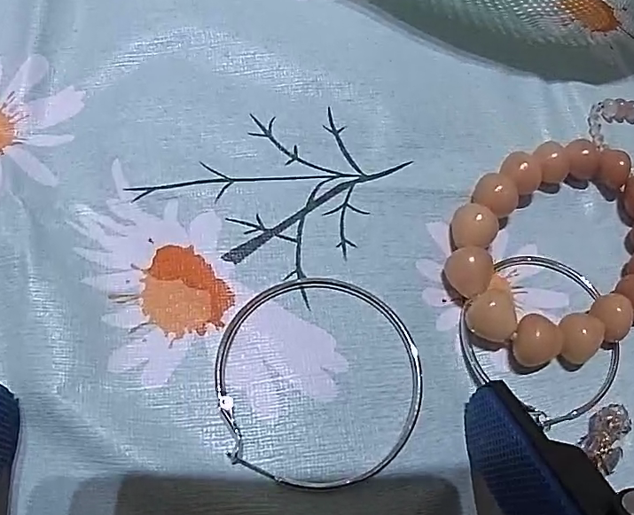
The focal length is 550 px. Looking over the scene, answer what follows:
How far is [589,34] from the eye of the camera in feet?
0.58

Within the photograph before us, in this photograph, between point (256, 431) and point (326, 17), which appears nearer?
point (256, 431)

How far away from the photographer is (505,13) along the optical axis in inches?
6.79

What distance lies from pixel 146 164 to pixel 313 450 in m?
0.08

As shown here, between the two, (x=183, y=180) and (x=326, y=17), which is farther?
(x=326, y=17)

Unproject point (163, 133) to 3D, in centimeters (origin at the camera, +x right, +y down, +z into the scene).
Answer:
(-3.8, -3.1, 13.0)

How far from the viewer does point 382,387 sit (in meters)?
0.11

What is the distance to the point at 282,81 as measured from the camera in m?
0.14

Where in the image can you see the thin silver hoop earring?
(318,385)

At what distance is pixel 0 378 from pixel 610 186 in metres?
0.17

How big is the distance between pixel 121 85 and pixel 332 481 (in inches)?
4.39

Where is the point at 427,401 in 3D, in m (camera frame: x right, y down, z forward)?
(0.023, 0.030, 0.109)

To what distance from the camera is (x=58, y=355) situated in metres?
0.10

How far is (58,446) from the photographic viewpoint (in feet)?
0.30

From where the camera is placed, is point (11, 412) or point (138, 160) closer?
point (11, 412)

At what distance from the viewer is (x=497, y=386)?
104 millimetres

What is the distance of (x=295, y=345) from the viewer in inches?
4.35

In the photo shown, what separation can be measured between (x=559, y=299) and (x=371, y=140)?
6.3cm
